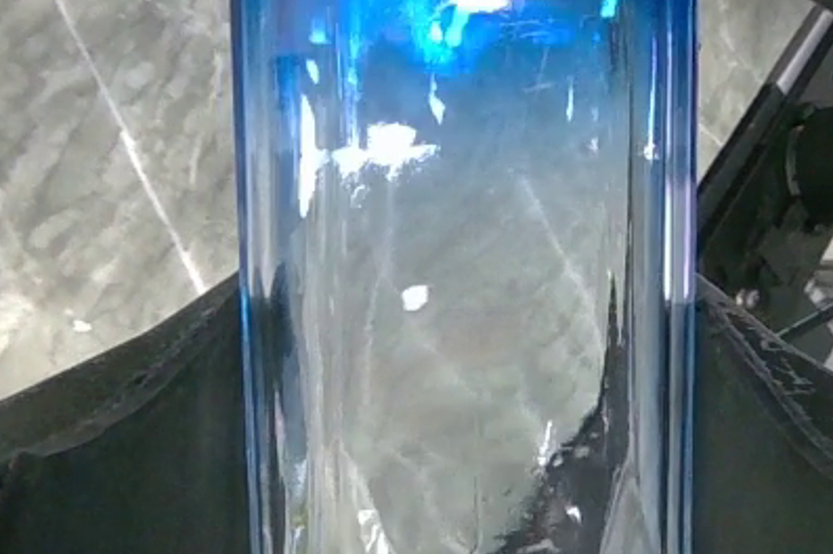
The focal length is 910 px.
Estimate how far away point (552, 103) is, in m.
0.111
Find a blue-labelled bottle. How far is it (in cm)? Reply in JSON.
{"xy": [466, 53], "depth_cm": 11.1}
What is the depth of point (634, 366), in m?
0.114
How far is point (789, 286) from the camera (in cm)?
45.7
